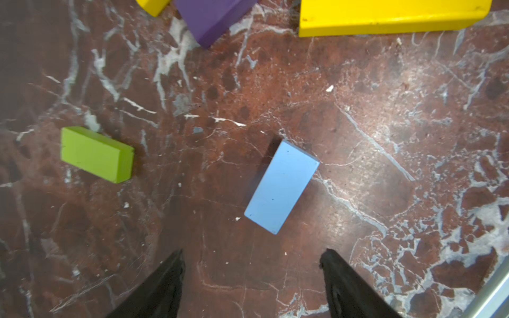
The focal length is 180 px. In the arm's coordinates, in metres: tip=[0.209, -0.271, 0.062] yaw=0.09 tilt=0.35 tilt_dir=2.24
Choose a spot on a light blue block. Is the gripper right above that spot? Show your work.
Light blue block: at (282, 187)
Going straight down, the gripper lands at: (264, 220)
Error right in the image ≈ 0.012 m
Error up in the image ≈ 0.025 m
Image right, in the arm's axes = (cos(yaw), sin(yaw)) = (cos(0.09), sin(0.09)) = (0.996, 0.090)
Image up, in the arm's axes = (-sin(yaw), cos(yaw)) = (-0.090, 0.996)
Move = error right · image right + error up · image up = 0.012 · (0.996, 0.090) + 0.025 · (-0.090, 0.996) = (0.010, 0.026) m
Target = tip + move = (0.209, -0.271) + (0.010, 0.026) = (0.219, -0.245) m
Length of the move = √(0.010² + 0.026²) = 0.028 m
Lined up (within 0.02 m)? 0.028 ≥ 0.02, so no
